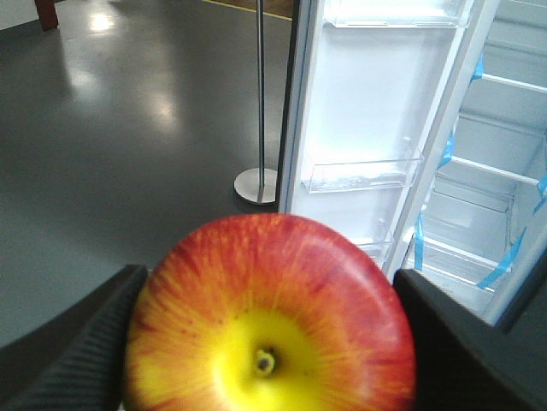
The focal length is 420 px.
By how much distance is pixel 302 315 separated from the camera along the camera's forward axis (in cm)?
8.9

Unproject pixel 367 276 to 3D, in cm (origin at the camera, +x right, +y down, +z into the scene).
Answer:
(2.1, 1.9, 9.4)

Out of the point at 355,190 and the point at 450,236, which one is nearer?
the point at 355,190

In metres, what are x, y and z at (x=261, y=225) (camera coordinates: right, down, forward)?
(-0.003, 0.008, 0.099)

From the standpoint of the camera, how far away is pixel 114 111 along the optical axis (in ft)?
8.500

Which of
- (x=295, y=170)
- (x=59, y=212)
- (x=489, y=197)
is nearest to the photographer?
(x=295, y=170)

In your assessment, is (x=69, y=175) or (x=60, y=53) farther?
(x=60, y=53)

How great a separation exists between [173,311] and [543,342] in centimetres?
143.2

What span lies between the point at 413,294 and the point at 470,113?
1549mm

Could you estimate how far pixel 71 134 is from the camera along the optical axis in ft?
7.745

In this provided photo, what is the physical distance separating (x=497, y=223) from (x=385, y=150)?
2.467 ft

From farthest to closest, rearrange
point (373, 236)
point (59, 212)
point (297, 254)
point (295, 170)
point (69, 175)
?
point (69, 175)
point (59, 212)
point (373, 236)
point (295, 170)
point (297, 254)

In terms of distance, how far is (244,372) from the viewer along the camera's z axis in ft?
0.287

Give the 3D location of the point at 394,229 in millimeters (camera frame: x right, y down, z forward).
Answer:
(345, 105, 1193)

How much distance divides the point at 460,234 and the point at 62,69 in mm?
2791

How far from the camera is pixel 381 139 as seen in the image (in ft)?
3.318

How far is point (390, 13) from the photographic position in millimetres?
810

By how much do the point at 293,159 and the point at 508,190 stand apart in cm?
99.4

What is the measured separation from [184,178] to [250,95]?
1013 mm

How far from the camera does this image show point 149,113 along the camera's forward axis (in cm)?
259.8

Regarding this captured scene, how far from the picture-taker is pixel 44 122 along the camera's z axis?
2.439 meters

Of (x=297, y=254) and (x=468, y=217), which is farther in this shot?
(x=468, y=217)

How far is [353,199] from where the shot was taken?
1.105 m
